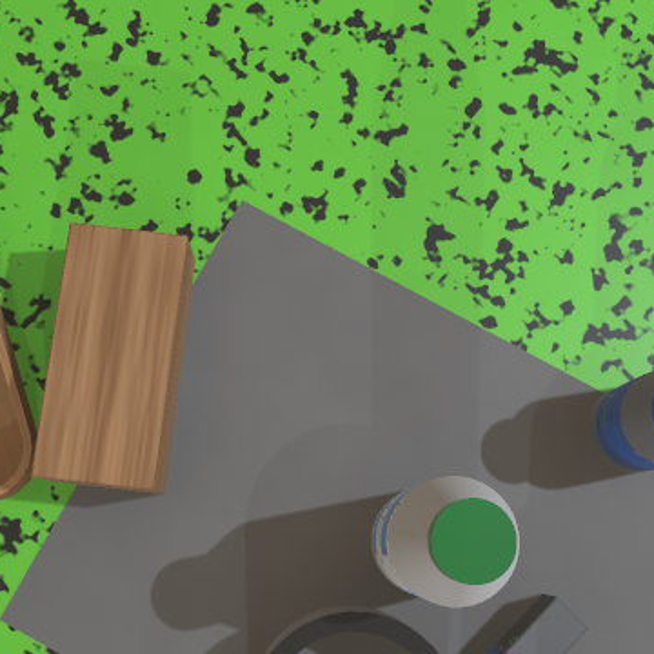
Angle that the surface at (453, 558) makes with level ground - 0°
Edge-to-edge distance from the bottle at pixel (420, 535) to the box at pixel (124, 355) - 101 mm
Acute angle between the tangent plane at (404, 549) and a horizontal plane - 69°
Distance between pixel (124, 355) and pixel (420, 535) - 166 mm
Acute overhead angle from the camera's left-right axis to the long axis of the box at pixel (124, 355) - 84°
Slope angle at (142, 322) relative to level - 0°
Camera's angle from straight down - 11°
